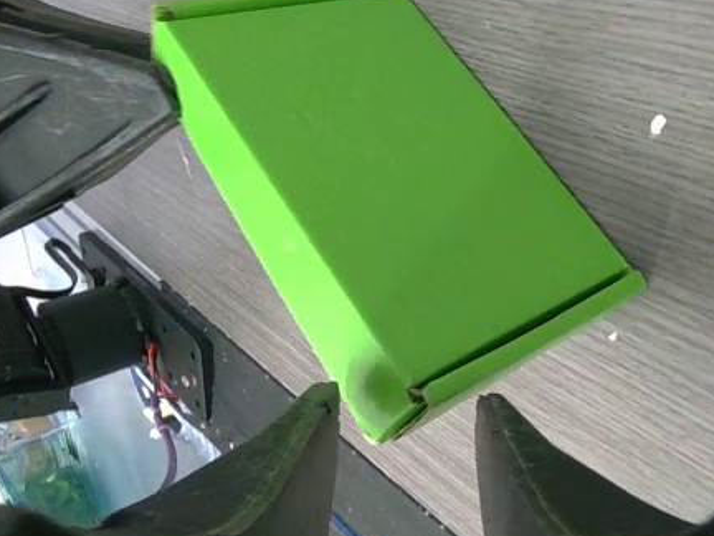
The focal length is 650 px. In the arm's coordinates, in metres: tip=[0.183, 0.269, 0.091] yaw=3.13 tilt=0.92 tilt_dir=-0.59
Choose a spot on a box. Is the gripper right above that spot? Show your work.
Box: at (423, 247)
Spot straight below the gripper: (405, 400)
Error right in the image ≈ -0.012 m (measured in the arm's xy plane; from this camera angle, the point appears right of the landing spot)
Error up in the image ≈ 0.031 m
Image right, in the arm's axes = (cos(yaw), sin(yaw)) = (cos(3.13), sin(3.13)) = (-1.000, 0.012)
Image up, in the arm's axes = (-sin(yaw), cos(yaw)) = (-0.012, -1.000)
Move = error right · image right + error up · image up = -0.012 · (-1.000, 0.012) + 0.031 · (-0.012, -1.000) = (0.012, -0.031) m
Target = tip + move = (0.183, 0.269) + (0.012, -0.031) = (0.195, 0.238) m
Length of the move = √(0.012² + (-0.031)²) = 0.033 m
Lined up (within 0.02 m)? 0.033 ≥ 0.02, so no
